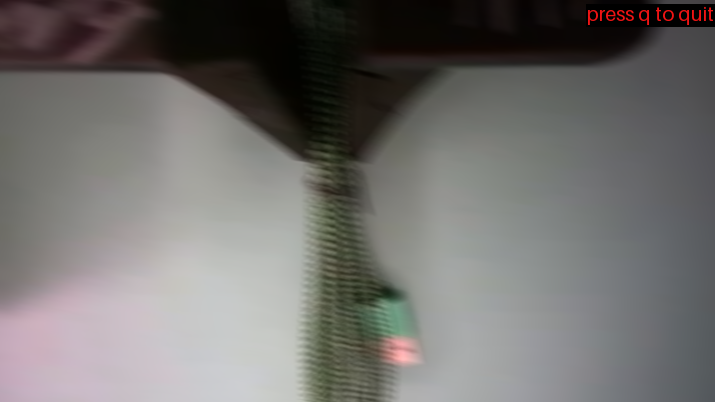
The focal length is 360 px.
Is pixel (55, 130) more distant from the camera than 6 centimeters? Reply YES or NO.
YES

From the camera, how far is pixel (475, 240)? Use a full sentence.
In camera coordinates, pixel (475, 240) has a depth of 11.9 centimeters.

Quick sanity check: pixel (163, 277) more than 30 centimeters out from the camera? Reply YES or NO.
NO

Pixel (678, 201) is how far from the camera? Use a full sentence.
Seen from the camera, pixel (678, 201) lies at a depth of 11.3 centimeters.

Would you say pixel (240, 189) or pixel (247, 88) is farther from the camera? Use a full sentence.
Depth comparison of pixel (240, 189) and pixel (247, 88): the farther is pixel (240, 189).

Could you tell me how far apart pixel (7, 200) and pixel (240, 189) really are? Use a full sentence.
The straight-line distance between pixel (7, 200) and pixel (240, 189) is 8.4 centimeters.

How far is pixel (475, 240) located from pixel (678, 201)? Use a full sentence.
In the real scene, pixel (475, 240) and pixel (678, 201) are separated by 6.4 centimeters, point to point.

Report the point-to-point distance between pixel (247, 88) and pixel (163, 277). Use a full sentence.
Measured in 3D, the distance from pixel (247, 88) to pixel (163, 277) is 9.6 centimeters.

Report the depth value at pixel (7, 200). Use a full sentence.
Along the camera's viewing axis, pixel (7, 200) is 12.5 centimeters out.

